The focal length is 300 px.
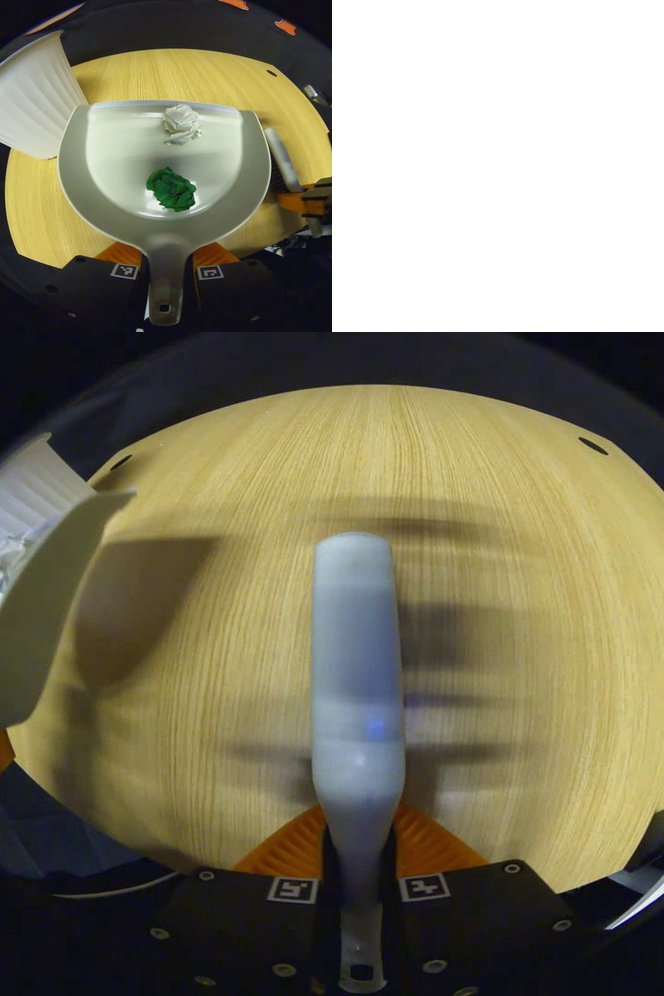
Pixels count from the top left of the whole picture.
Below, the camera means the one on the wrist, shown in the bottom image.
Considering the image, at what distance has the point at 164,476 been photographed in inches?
8.87

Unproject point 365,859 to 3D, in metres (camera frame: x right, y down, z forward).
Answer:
(0.012, 0.088, 0.092)

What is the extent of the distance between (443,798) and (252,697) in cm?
11.7

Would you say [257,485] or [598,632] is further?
[257,485]

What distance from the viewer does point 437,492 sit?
163mm

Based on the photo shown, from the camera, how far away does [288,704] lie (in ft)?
0.49

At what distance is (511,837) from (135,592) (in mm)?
319

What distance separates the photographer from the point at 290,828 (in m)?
0.11

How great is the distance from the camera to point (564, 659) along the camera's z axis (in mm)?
128

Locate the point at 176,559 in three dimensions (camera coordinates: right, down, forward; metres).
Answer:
(-0.118, -0.090, 0.188)

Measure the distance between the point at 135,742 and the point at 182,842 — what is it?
83 mm

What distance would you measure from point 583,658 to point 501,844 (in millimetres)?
130

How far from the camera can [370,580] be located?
4.37 inches

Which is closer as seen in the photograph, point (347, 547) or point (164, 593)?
point (347, 547)

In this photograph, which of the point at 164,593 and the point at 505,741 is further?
the point at 164,593

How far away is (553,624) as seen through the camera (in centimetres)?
13.2

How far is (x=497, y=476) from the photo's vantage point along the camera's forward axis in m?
0.16
